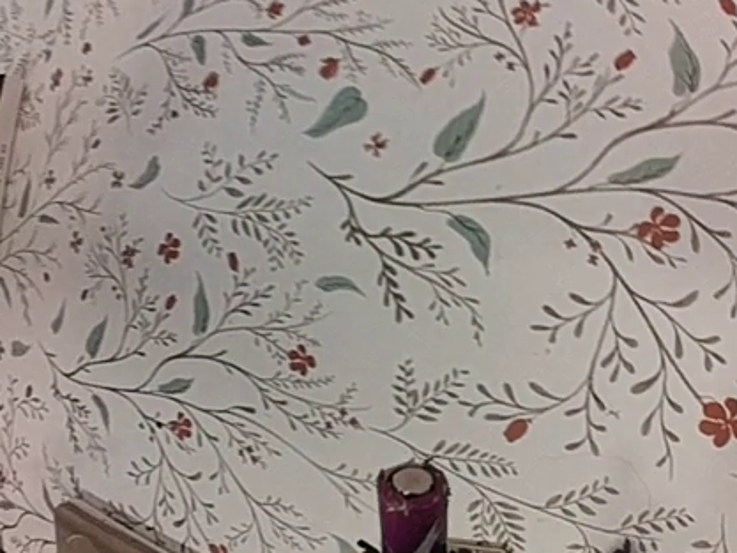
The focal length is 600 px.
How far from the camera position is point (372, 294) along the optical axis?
25.7cm

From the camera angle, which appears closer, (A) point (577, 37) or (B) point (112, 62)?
(A) point (577, 37)

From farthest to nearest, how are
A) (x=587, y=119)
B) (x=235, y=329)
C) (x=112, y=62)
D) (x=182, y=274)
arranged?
(x=112, y=62) → (x=182, y=274) → (x=235, y=329) → (x=587, y=119)

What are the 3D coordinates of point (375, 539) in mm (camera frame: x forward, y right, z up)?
(249, 2, -116)

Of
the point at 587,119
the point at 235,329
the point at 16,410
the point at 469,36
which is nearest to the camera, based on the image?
the point at 587,119

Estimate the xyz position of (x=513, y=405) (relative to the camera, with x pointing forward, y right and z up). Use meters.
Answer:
(0.225, 0.056, -0.050)

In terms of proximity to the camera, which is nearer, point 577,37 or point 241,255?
point 577,37

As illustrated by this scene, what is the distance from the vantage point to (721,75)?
7.60 inches

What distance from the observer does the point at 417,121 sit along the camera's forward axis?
25.2 cm

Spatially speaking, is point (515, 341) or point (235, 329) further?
point (235, 329)

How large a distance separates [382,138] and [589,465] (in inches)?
6.33

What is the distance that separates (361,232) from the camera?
0.262 m

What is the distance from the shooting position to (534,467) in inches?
8.64

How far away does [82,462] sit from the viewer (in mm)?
349

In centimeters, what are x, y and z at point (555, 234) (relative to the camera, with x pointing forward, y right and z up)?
(22.2, 7.1, 1.6)

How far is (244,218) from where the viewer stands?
29.3 centimetres

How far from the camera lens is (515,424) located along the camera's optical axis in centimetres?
22.5

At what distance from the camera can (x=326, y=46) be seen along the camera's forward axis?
27.8 cm

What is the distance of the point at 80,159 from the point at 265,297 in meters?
0.188

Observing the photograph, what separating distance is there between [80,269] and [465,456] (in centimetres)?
26.7

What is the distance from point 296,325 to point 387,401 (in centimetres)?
5.6

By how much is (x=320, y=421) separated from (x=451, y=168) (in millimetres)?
125
